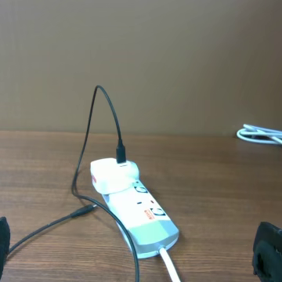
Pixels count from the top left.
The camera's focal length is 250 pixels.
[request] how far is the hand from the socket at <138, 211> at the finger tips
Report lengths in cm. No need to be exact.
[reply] about 26cm
